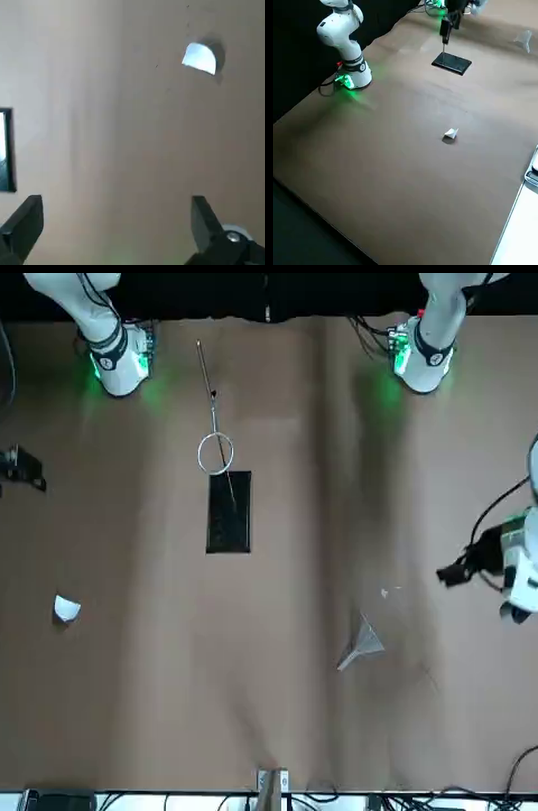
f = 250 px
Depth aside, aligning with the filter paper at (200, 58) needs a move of 0.143 m right and 0.118 m up.
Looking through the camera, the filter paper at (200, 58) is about 0.503 m away.
